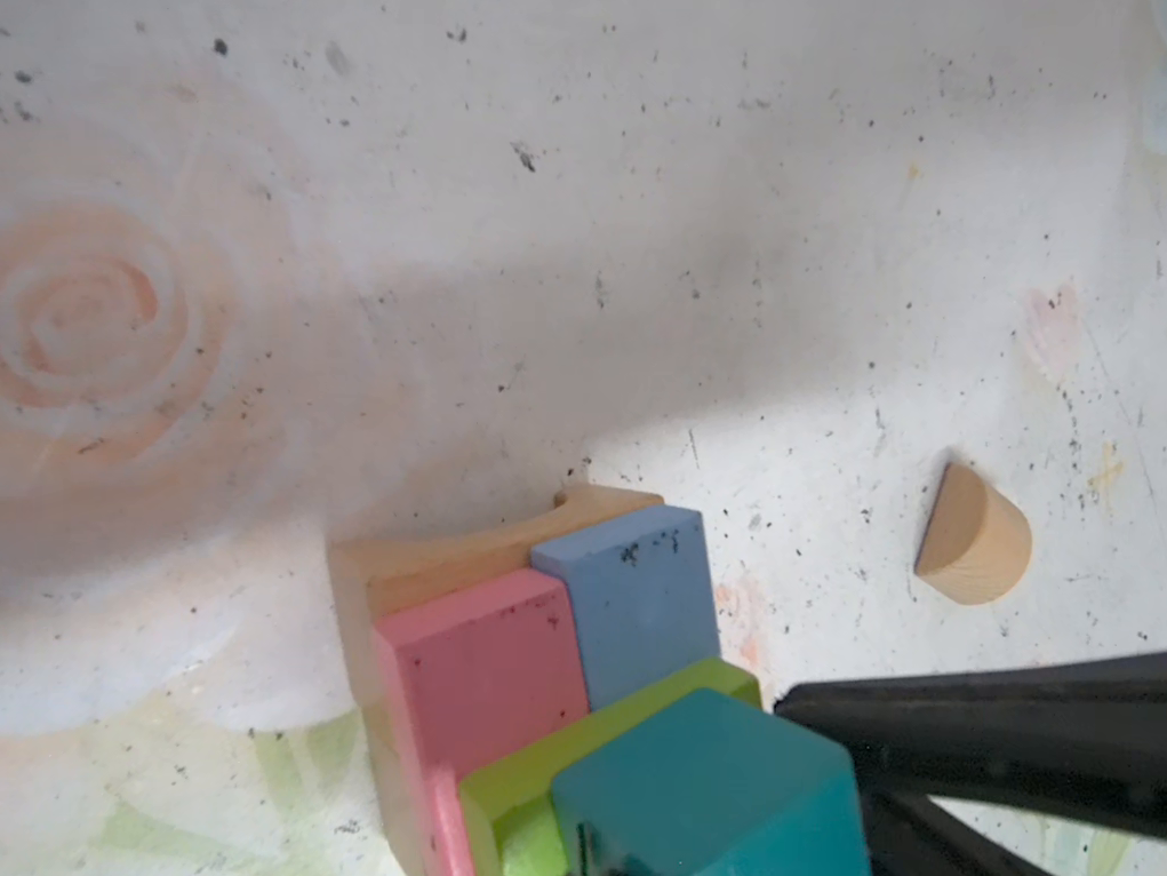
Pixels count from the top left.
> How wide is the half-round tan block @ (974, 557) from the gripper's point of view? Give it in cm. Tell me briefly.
3.3 centimetres or so.
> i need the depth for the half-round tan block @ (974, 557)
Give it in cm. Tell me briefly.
Estimated at 23.0 centimetres.
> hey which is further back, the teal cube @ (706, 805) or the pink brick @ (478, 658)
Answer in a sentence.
That's the pink brick.
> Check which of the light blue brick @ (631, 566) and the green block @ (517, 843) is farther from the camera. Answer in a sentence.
The more distant is the light blue brick.
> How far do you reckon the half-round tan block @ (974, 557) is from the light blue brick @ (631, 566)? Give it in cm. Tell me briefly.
About 14.8 centimetres, straight-line.
